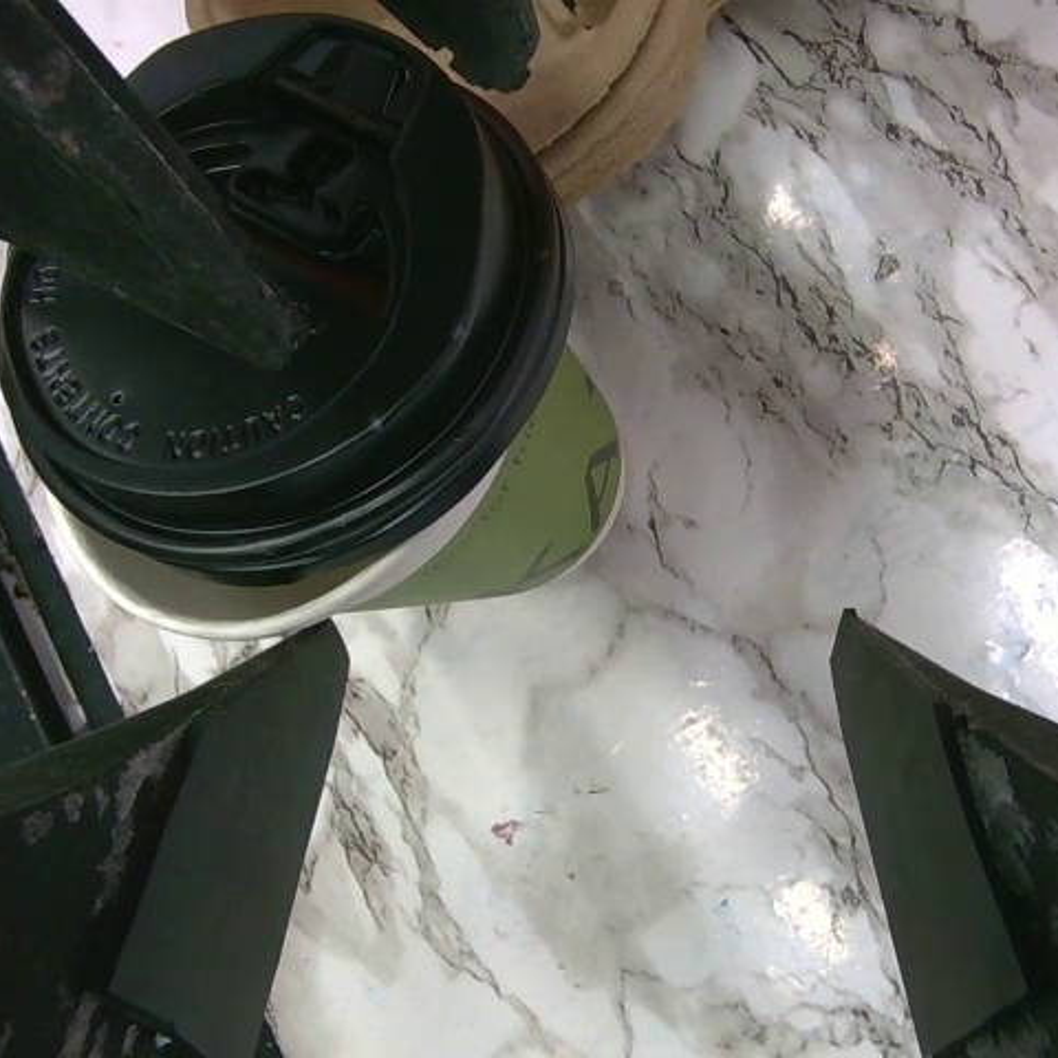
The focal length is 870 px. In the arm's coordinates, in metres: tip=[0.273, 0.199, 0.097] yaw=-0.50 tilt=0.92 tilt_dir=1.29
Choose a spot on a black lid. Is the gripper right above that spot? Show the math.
Black lid: pixel (406, 294)
Going straight down, the gripper lands at: (688, 611)
Offset right in the picture ≈ -0.010 m
Offset up in the picture ≈ 0.052 m
Picture right, in the arm's axes = (cos(yaw), sin(yaw)) = (cos(-0.50), sin(-0.50)) = (0.878, -0.479)
Picture up, in the arm's axes = (-sin(yaw), cos(yaw)) = (0.479, 0.878)
Move = offset right × picture right + offset up × picture up = -0.010 × (0.878, -0.479) + 0.052 × (0.479, 0.878) = (0.016, 0.050) m
Goal = tip + move = (0.273, 0.199) + (0.016, 0.050) = (0.289, 0.249) m
Distance to move = √(0.016² + 0.050²) = 0.052 m
Lined up (within 0.02 m)? 0.052 ≥ 0.02, so no
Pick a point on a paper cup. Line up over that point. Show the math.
Paper cup: pixel (538, 497)
Going straight down, the gripper lands at: (688, 611)
Offset right in the picture ≈ -0.012 m
Offset up in the picture ≈ 0.026 m
Picture right, in the arm's axes = (cos(yaw), sin(yaw)) = (cos(-0.50), sin(-0.50)) = (0.878, -0.479)
Picture up, in the arm's axes = (-sin(yaw), cos(yaw)) = (0.479, 0.878)
Move = offset right × picture right + offset up × picture up = -0.012 × (0.878, -0.479) + 0.026 × (0.479, 0.878) = (0.002, 0.029) m
Goal = tip + move = (0.273, 0.199) + (0.002, 0.029) = (0.275, 0.228) m
Distance to move = √(0.002² + 0.029²) = 0.029 m
Lined up to begin with (within 0.02 m)? 0.029 ≥ 0.02, so no
